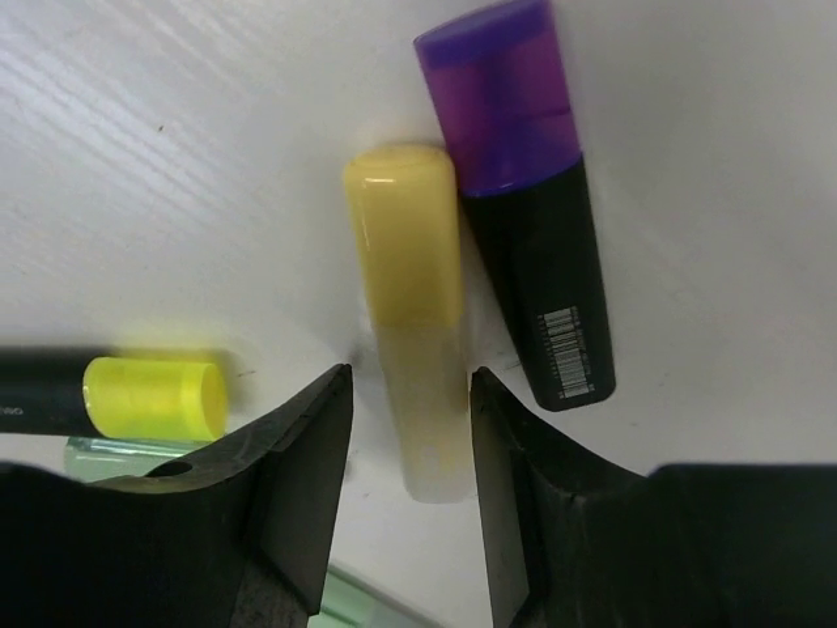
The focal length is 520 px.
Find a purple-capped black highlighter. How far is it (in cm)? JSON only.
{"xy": [526, 196], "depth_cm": 10.8}
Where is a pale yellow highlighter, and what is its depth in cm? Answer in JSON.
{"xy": [409, 280], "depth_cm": 11.8}
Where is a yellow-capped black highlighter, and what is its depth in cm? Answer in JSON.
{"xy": [151, 397], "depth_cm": 13.8}
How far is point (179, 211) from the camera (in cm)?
12.3
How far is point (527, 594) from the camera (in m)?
0.068
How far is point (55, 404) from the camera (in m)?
0.138
